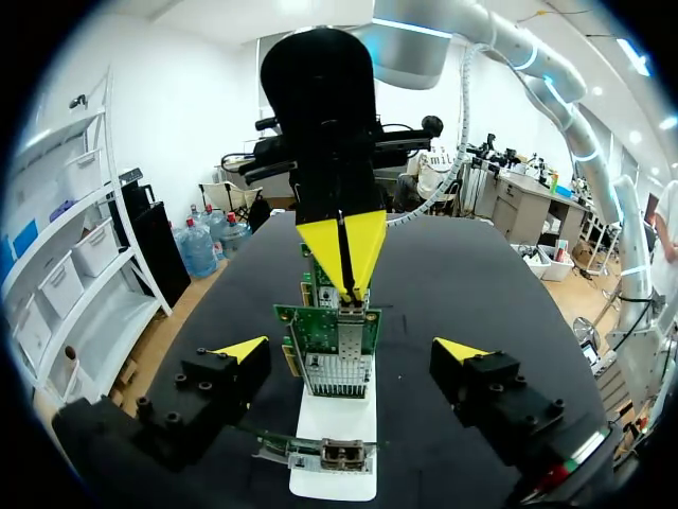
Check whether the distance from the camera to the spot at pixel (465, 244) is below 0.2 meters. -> no
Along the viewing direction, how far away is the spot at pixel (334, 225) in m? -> 0.11 meters
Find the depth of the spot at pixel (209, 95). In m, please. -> 1.66 meters
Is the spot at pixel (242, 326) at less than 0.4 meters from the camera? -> yes
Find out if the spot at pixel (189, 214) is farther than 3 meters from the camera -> no
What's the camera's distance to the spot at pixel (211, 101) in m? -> 1.74 meters
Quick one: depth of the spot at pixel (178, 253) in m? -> 1.33 meters
